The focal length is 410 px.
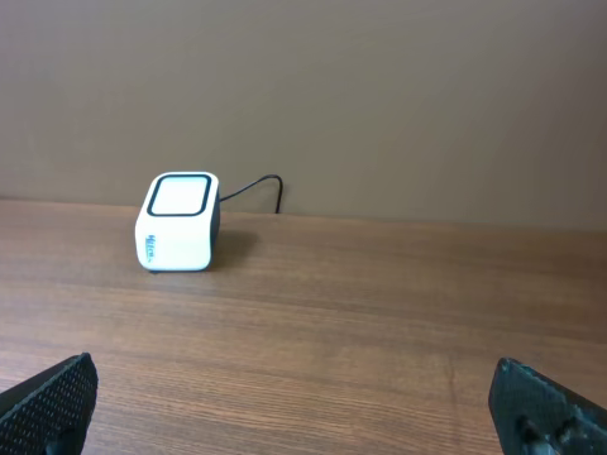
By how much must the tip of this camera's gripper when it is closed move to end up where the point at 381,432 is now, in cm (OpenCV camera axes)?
(5.8, 11.2, 19.9)

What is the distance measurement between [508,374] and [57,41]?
0.70 metres

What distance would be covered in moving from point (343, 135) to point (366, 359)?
1.087ft

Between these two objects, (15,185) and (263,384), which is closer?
(263,384)

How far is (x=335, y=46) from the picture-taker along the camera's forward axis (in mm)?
531

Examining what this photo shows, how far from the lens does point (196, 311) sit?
420mm

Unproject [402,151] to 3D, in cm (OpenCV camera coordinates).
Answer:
(13.9, -10.8, 58.0)

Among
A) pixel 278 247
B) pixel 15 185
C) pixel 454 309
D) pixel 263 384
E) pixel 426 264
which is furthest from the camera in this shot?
pixel 15 185

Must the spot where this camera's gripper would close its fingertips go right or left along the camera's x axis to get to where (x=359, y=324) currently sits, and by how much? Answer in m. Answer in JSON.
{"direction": "right", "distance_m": 0.058}

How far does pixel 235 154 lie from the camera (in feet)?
2.03

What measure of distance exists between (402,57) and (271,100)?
18.3cm

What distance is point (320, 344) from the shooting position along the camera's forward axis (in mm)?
377

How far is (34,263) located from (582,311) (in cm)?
63.3

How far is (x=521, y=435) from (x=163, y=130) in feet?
2.03

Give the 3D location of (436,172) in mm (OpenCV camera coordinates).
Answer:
(190, -78, 587)

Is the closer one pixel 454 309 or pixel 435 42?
pixel 454 309

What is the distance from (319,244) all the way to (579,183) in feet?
1.21

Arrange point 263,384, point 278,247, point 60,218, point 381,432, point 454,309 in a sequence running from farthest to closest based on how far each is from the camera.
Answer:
point 60,218
point 278,247
point 454,309
point 263,384
point 381,432

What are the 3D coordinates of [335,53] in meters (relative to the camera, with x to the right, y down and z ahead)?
(0.042, -0.227, 0.536)

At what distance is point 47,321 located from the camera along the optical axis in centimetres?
40.4

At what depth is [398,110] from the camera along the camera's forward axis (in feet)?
1.83

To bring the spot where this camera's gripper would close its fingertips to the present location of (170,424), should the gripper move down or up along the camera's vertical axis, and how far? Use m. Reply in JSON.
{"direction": "down", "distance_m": 0.110}

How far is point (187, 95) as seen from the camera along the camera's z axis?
587 mm

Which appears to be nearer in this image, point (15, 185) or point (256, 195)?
point (256, 195)

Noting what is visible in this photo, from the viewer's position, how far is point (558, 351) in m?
0.37

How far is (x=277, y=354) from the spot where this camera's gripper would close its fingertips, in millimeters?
282

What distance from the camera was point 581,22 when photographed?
0.48m
